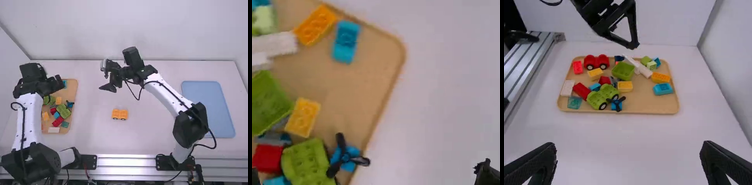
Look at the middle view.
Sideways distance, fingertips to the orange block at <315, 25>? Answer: Left: 7.6cm
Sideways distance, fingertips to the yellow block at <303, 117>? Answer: Left: 8.7cm
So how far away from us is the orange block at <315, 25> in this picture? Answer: 32.4cm
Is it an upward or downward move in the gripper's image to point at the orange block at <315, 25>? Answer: Up
